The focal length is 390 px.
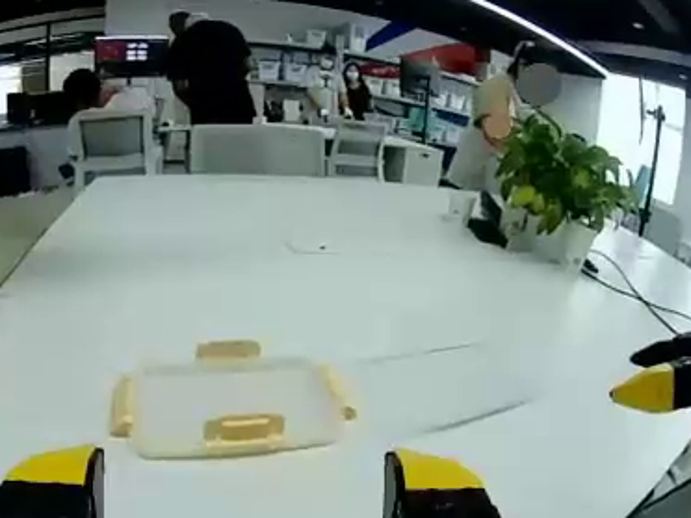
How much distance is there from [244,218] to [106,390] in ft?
1.748

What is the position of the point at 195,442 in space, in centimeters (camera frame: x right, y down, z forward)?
(-10.9, 14.3, 26.2)

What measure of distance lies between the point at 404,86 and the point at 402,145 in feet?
5.196

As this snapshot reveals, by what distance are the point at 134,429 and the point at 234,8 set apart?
5.871m

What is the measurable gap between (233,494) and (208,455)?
4.0cm

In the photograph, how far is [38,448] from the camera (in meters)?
0.205

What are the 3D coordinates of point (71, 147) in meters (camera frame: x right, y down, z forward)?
(-1.495, -0.661, 1.749)

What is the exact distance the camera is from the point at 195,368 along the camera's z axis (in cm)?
34.1

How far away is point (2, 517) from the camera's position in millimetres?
44

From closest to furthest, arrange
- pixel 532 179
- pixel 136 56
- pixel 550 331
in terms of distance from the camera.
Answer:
pixel 550 331 → pixel 532 179 → pixel 136 56

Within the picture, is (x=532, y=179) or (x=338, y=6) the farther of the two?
(x=338, y=6)

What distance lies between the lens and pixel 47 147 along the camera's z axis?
3.326 m

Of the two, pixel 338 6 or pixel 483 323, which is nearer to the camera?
pixel 483 323

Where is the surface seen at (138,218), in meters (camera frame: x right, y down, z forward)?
(-0.409, -0.086, 0.703)

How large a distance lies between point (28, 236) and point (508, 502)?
3.258m

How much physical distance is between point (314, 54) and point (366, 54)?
79.3cm

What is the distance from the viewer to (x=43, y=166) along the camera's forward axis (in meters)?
3.370

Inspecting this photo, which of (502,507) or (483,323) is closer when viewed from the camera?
(502,507)

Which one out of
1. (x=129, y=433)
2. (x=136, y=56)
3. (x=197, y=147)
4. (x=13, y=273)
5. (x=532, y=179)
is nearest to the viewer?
(x=129, y=433)

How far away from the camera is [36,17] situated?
3362mm

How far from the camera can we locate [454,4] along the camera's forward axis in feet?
16.112

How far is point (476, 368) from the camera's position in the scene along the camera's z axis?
1.390 ft

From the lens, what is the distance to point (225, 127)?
1.160m
